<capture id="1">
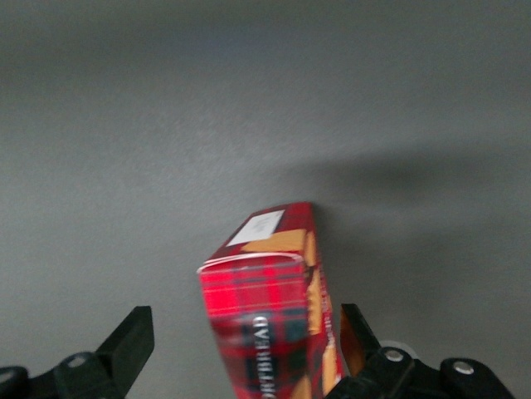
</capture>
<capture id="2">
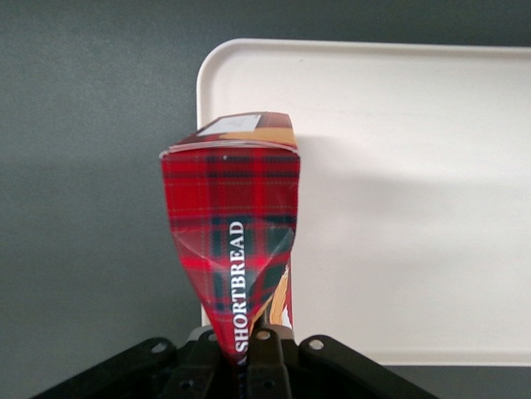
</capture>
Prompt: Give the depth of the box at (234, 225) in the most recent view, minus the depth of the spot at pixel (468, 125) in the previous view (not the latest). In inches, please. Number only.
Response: -3.9

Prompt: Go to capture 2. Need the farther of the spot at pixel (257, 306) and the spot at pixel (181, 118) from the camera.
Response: spot at pixel (181, 118)

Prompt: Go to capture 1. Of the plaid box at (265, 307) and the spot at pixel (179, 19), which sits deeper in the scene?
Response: spot at pixel (179, 19)

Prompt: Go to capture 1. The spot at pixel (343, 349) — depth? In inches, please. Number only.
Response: 5.5

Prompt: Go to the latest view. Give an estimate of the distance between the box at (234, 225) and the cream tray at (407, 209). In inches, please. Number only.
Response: 8.2

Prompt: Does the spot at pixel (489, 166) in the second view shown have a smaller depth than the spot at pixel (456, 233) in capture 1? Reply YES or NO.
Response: NO

